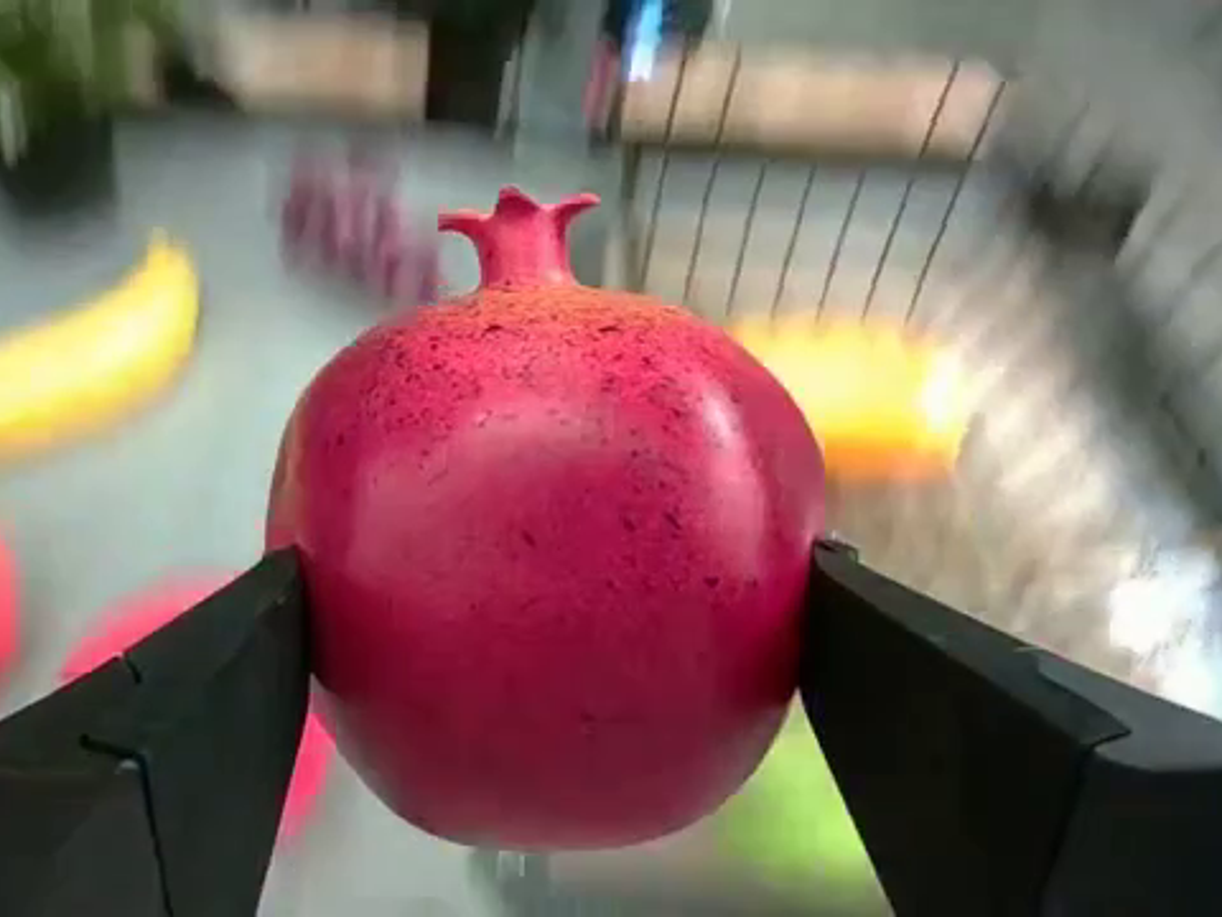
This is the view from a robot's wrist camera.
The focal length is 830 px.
What would you say the width of the red pomegranate is? Use cm.
Answer:
7.2 cm.
